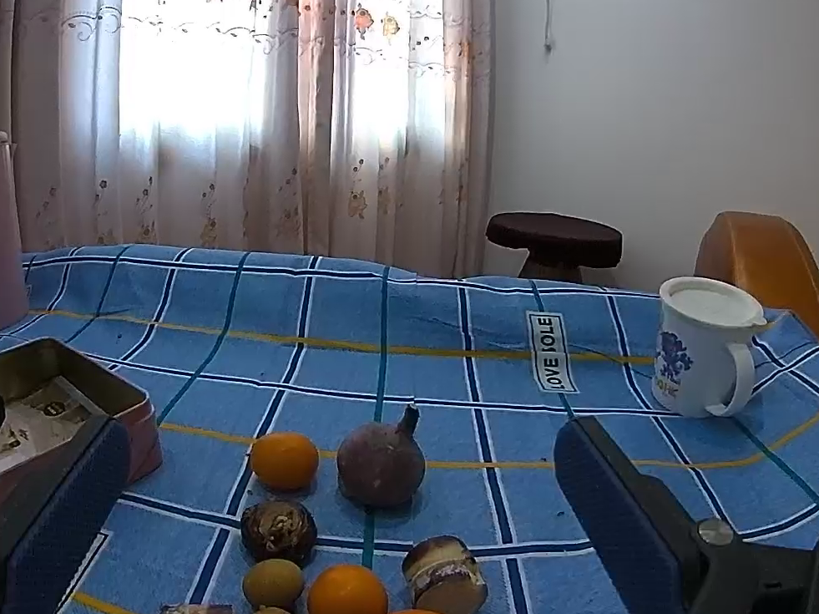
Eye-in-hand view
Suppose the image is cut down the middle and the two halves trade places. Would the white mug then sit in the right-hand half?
no
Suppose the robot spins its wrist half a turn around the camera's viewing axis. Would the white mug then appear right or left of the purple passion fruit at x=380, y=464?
left
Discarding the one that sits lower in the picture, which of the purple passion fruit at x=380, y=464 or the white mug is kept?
the white mug
